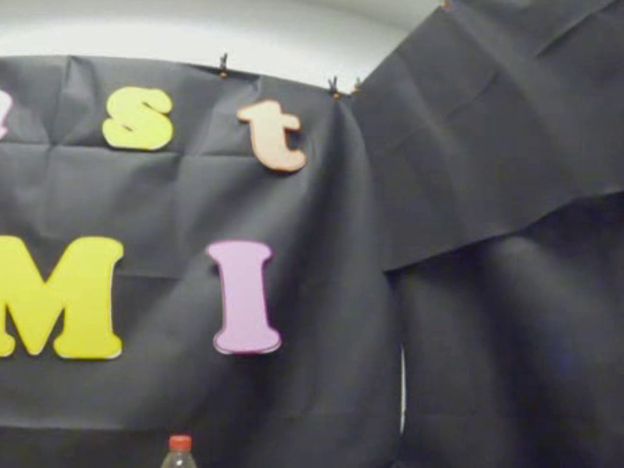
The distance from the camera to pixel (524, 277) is 83.6 centimetres.
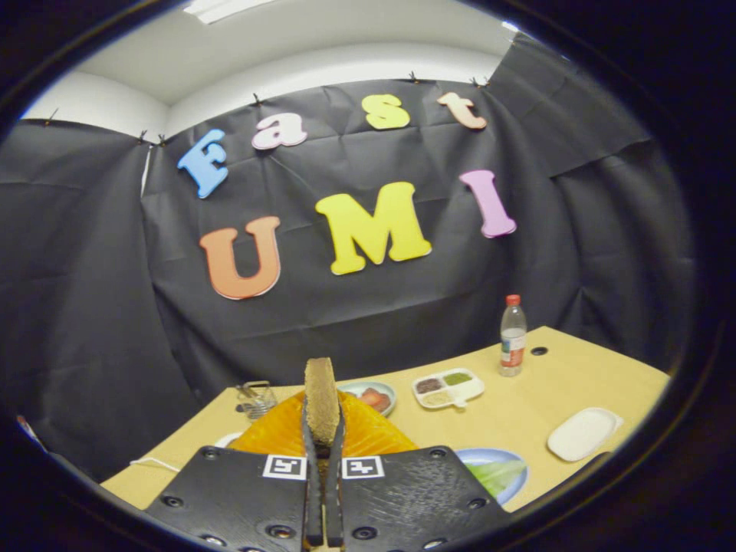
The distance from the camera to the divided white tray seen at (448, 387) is 52.4 centimetres.
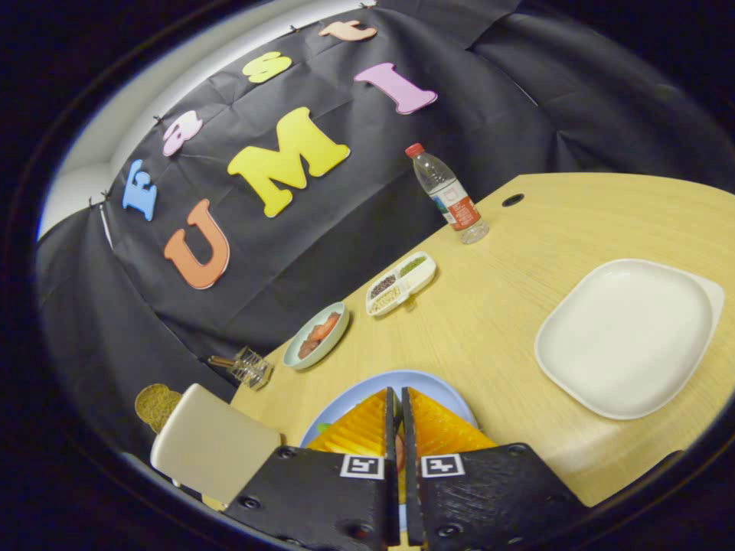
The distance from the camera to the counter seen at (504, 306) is 24.3 centimetres.
